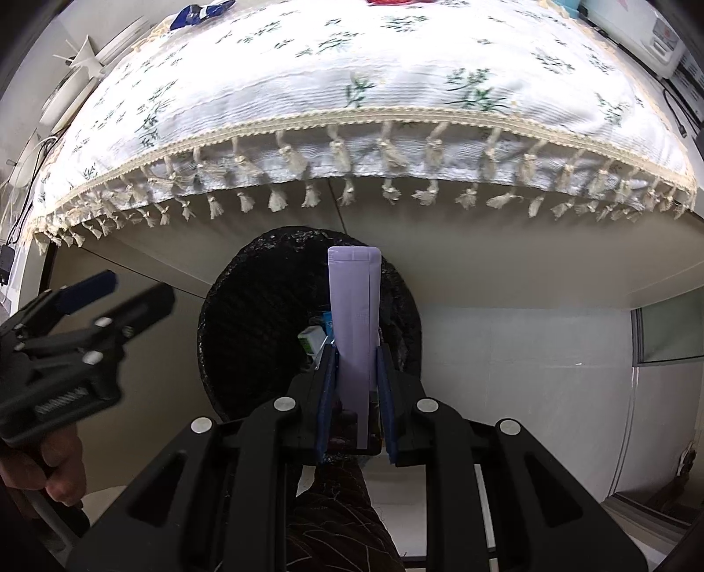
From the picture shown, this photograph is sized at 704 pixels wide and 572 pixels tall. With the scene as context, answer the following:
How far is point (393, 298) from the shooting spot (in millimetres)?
308

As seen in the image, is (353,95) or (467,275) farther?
(467,275)

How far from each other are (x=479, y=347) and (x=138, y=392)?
1.000 m

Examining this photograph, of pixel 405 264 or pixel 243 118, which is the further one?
pixel 405 264

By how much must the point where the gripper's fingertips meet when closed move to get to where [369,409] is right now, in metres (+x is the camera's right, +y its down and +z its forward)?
(0.004, 0.021, -0.011)

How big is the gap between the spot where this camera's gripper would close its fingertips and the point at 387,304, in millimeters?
204

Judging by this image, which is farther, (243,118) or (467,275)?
(467,275)

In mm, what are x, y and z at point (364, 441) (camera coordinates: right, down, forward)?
(3, 71, 111)

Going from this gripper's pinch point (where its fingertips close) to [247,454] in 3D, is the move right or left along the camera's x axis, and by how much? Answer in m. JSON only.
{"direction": "left", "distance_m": 0.028}

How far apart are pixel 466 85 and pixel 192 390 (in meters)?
0.803

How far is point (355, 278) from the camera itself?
13.2cm

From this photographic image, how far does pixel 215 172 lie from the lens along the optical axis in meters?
0.159

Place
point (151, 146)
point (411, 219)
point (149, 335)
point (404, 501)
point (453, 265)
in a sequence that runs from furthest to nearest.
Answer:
point (404, 501) > point (149, 335) > point (453, 265) > point (411, 219) > point (151, 146)

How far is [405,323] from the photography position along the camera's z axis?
0.963 feet

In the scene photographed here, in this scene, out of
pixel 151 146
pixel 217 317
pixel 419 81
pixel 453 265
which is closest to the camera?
pixel 419 81

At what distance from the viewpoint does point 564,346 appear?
818 millimetres

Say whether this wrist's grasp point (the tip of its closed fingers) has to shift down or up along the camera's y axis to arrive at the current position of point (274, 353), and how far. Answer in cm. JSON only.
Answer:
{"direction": "down", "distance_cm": 8.3}

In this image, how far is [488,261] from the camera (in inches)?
15.12

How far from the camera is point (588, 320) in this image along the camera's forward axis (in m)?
0.820

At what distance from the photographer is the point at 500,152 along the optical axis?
0.130 meters

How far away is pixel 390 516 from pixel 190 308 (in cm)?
103.6

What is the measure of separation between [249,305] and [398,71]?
357mm

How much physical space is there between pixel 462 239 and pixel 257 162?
25.9cm

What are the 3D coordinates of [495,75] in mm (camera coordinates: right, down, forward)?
(72, -111, 96)

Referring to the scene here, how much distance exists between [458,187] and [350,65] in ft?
0.417

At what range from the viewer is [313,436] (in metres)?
0.069

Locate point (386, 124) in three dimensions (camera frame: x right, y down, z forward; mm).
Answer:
(15, -87, 125)
